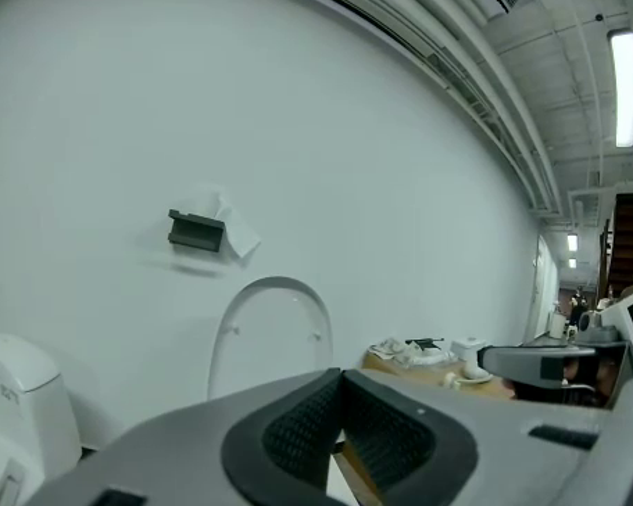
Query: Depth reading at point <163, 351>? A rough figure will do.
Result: 24 inches
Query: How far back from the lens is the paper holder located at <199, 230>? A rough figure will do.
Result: 26 inches
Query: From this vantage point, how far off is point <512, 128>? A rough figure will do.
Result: 50 inches
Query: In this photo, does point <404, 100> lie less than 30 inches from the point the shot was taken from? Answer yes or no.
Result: no
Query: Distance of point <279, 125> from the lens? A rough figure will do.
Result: 32 inches
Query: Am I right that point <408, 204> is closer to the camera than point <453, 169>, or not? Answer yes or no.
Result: yes
